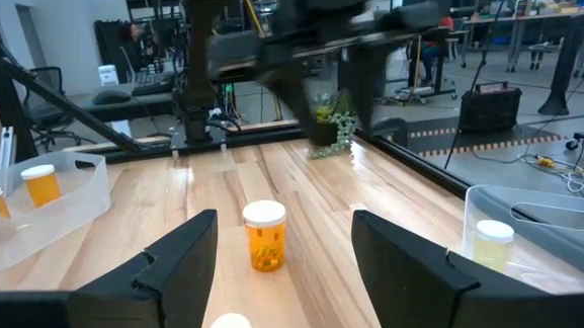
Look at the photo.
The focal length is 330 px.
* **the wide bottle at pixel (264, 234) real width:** 4.1 centimeters
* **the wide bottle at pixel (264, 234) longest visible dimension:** 7.8 centimeters
